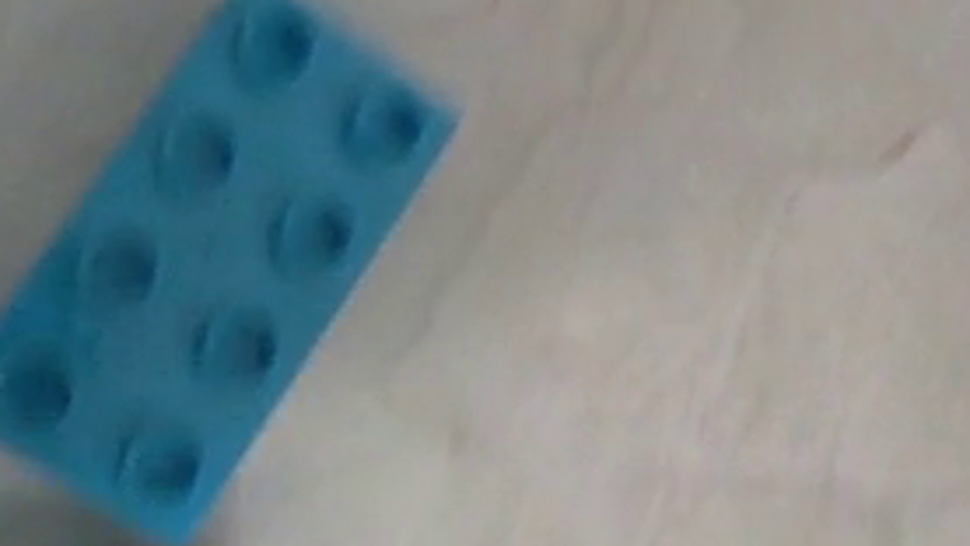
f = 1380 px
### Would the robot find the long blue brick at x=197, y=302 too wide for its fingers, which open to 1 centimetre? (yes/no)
Yes

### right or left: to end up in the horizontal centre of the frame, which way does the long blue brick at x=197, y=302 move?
right

